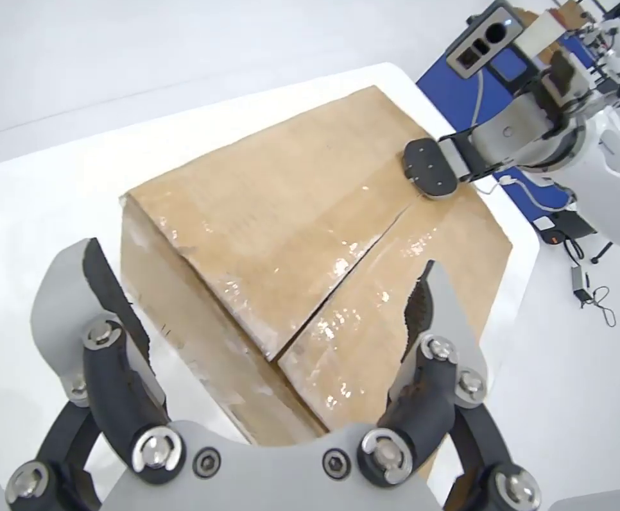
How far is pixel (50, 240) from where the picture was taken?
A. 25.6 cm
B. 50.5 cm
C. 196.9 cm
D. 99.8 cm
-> A. 25.6 cm
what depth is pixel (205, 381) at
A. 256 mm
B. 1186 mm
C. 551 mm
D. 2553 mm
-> A. 256 mm
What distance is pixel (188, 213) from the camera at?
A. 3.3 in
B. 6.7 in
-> B. 6.7 in
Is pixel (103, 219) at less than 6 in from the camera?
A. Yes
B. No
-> B. No
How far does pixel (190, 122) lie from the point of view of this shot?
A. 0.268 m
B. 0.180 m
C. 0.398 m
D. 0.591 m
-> C. 0.398 m
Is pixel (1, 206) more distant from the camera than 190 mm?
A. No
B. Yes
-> B. Yes
